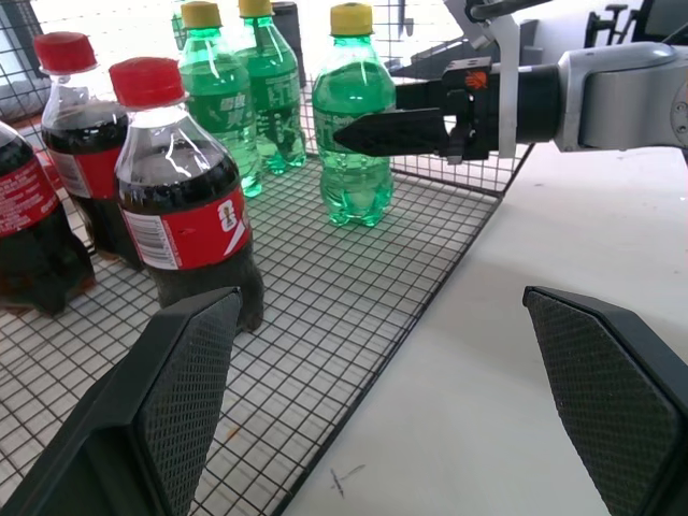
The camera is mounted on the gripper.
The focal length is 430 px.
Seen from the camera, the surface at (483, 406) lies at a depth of 21.9 cm.
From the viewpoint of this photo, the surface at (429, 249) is 32.7 cm away.
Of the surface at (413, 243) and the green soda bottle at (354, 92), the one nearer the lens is the green soda bottle at (354, 92).
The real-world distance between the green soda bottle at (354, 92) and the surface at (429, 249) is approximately 12.7 cm.
